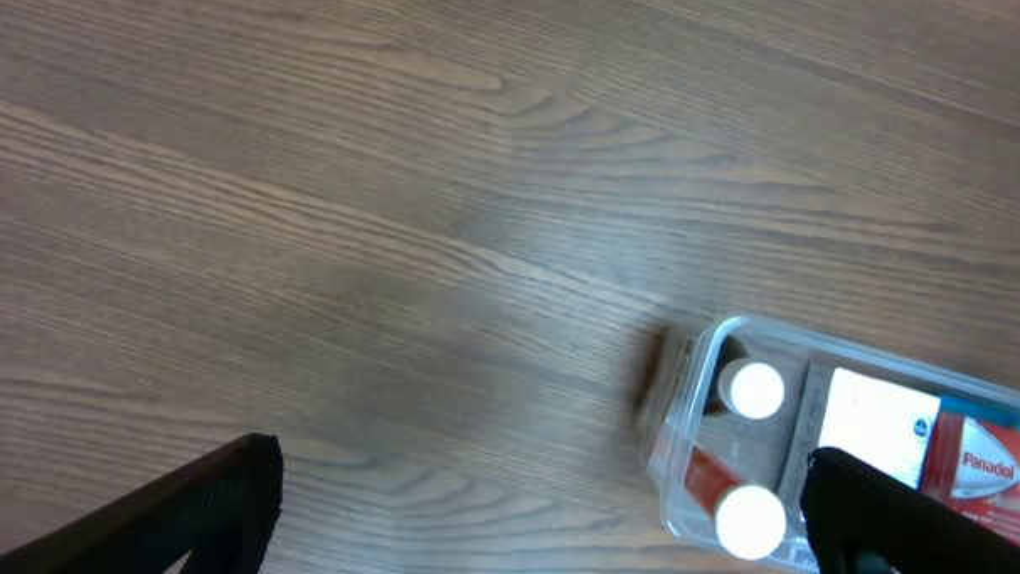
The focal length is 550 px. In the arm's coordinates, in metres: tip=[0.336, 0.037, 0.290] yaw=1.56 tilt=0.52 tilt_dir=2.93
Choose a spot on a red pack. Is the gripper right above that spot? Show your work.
Red pack: pixel (993, 465)
Where the gripper would land: (491, 341)
Gap right in the image ≈ 0.328 m
Gap up in the image ≈ -0.076 m
Image right, in the arm's axes = (cos(yaw), sin(yaw)) = (cos(1.56), sin(1.56)) = (0.011, 1.000)
Image up, in the arm's axes = (-sin(yaw), cos(yaw)) = (-1.000, 0.011)
Move = gap right · image right + gap up · image up = 0.328 · (0.011, 1.000) + (-0.076) · (-1.000, 0.011) = (0.080, 0.327) m
New position = tip + move = (0.336, 0.037) + (0.080, 0.327) = (0.416, 0.364) m
Length of the move = √(0.080² + 0.327²) = 0.337 m
Lined up (within 0.02 m)? 0.337 ≥ 0.02, so no
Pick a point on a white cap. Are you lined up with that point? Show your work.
White cap: pixel (749, 512)
Where the gripper would land: (491, 341)
Gap right in the image ≈ 0.121 m
Gap up in the image ≈ -0.072 m
Image right, in the arm's axes = (cos(yaw), sin(yaw)) = (cos(1.56), sin(1.56)) = (0.011, 1.000)
Image up, in the arm's axes = (-sin(yaw), cos(yaw)) = (-1.000, 0.011)
Move = gap right · image right + gap up · image up = 0.121 · (0.011, 1.000) + (-0.072) · (-1.000, 0.011) = (0.073, 0.120) m
New position = tip + move = (0.336, 0.037) + (0.073, 0.120) = (0.409, 0.157) m
Length of the move = √(0.073² + 0.120²) = 0.140 m
Lined up (within 0.02 m)? 0.140 ≥ 0.02, so no
